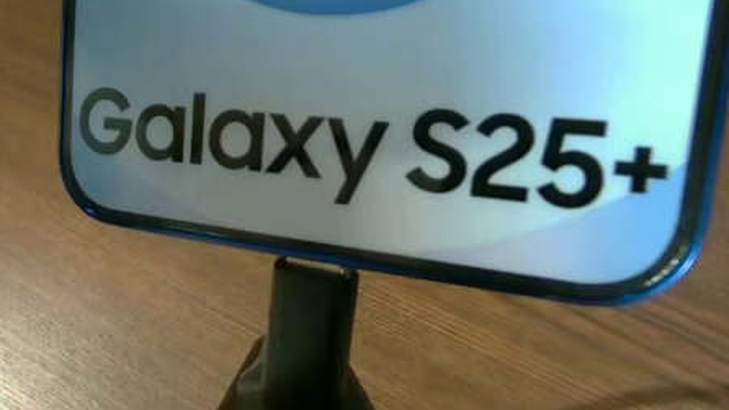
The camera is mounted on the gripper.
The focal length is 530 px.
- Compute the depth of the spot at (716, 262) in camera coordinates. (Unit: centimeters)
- The spot at (716, 262) sits about 27.1cm away.
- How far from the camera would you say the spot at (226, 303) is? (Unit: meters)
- 0.286m from the camera.
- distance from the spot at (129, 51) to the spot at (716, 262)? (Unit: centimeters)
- ~28.9cm
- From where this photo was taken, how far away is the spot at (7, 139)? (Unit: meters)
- I'd estimate 0.331m.
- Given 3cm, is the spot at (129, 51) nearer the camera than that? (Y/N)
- N
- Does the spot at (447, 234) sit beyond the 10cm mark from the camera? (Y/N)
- N
